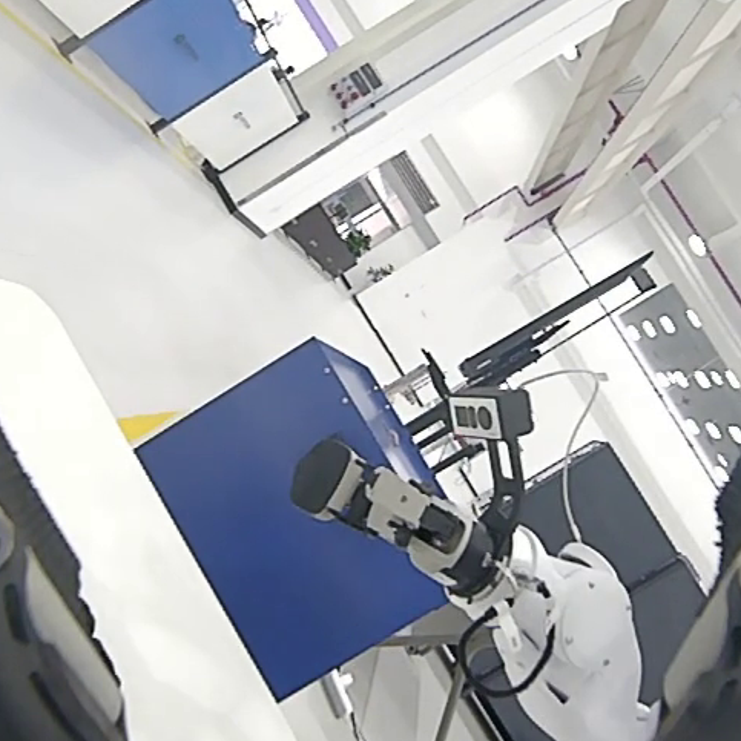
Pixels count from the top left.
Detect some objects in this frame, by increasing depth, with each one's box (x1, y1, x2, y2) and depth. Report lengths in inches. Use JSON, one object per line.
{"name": "blue box", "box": [137, 341, 445, 700], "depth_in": 38.8}
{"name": "white partition panel", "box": [172, 66, 299, 169], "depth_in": 202.9}

